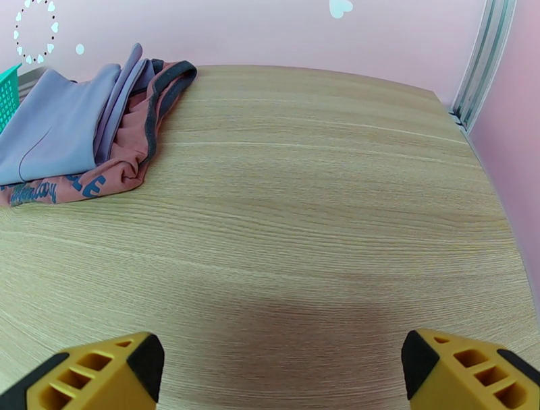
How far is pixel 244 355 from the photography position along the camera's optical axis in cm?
15.0

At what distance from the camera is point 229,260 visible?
190 millimetres

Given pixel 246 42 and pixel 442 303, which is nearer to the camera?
pixel 442 303

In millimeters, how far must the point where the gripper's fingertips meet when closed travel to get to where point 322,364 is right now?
76

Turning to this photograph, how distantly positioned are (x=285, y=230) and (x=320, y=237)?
25 millimetres

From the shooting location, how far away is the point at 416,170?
0.847 ft

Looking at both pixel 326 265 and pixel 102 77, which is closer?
pixel 326 265

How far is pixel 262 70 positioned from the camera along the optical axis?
0.373m

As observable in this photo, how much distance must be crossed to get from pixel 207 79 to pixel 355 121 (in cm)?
20.9

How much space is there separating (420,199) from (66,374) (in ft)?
0.884

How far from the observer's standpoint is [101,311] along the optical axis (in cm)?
15.6

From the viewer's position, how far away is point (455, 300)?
0.571ft

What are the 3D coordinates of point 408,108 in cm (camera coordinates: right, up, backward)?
(17.5, 14.0, -33.6)

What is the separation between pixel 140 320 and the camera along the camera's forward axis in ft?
0.514

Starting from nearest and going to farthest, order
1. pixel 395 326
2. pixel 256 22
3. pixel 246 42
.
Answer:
pixel 395 326, pixel 256 22, pixel 246 42

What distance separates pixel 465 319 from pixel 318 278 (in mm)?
120

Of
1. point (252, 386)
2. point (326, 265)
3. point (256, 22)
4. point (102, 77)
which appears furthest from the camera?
point (256, 22)

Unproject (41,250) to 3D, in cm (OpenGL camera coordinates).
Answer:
(-20.9, -3.4, -17.7)

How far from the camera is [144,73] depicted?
11.23 inches

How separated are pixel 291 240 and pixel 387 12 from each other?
353 mm

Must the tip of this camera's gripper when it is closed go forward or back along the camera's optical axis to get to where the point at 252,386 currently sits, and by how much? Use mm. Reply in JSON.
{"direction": "forward", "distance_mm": 49}

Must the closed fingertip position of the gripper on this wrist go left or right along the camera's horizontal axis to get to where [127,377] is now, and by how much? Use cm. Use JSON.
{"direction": "left", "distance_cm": 4.8}

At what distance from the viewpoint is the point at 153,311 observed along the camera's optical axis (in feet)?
0.531

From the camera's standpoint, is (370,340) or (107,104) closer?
(370,340)

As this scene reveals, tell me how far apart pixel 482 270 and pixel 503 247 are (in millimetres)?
49

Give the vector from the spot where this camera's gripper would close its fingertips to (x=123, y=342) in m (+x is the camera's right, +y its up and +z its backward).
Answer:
(-0.055, 0.005, 0.013)

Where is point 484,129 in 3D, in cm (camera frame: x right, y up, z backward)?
(33.5, 13.4, -35.1)
